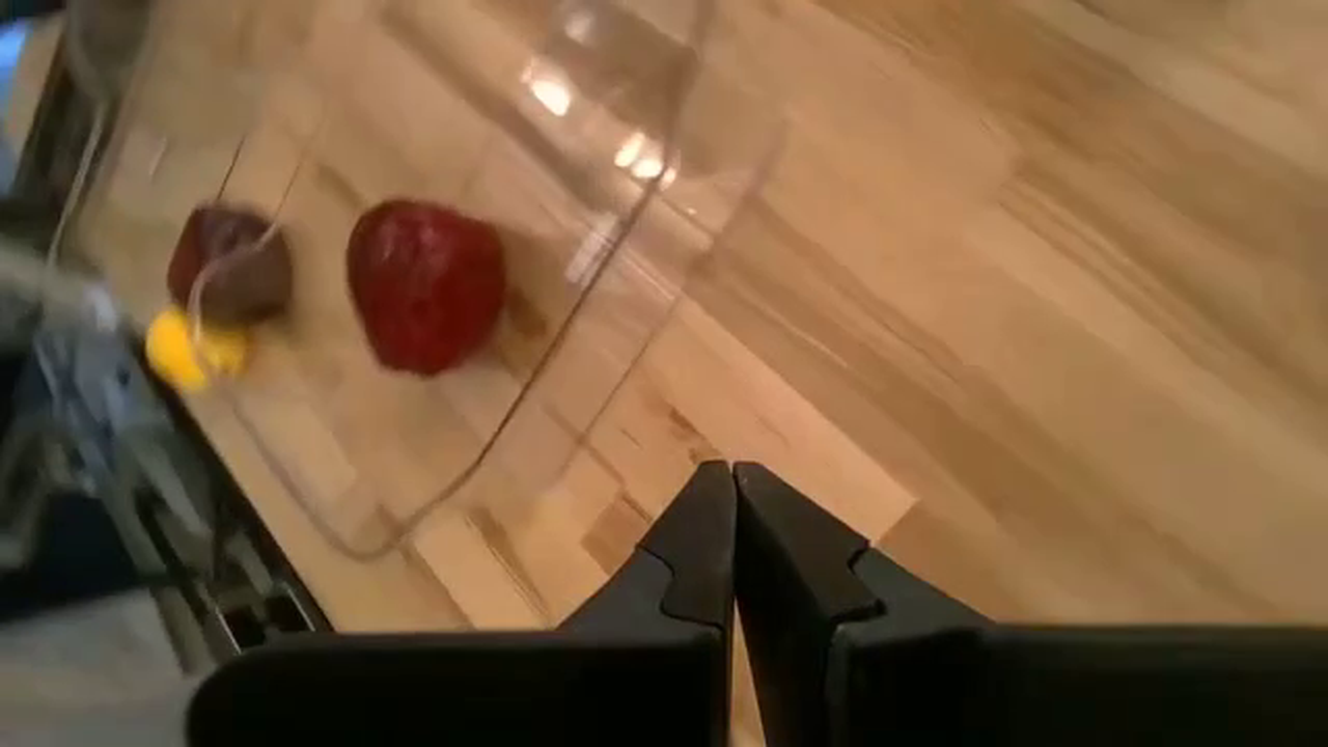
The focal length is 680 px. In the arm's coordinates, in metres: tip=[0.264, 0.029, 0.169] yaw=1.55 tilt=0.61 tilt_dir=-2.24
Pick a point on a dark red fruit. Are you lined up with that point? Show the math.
Dark red fruit: pixel (426, 272)
Going straight down, the gripper lands at: (928, 423)
Gap right in the picture: about -0.203 m
Gap up in the picture: about 0.065 m
Picture right, in the arm's axes = (cos(yaw), sin(yaw)) = (cos(1.55), sin(1.55)) = (0.021, 1.000)
Picture up, in the arm's axes = (-sin(yaw), cos(yaw)) = (-1.000, 0.021)
Move = gap right * picture right + gap up * picture up = -0.203 * (0.021, 1.000) + 0.065 * (-1.000, 0.021) = (-0.069, -0.202) m
Target = tip + move = (0.264, 0.029) + (-0.069, -0.202) = (0.195, -0.173) m
Length of the move = sqrt((-0.069)^2 + (-0.202)^2) = 0.213 m
Lined up (within 0.02 m)? 0.213 >= 0.02, so no
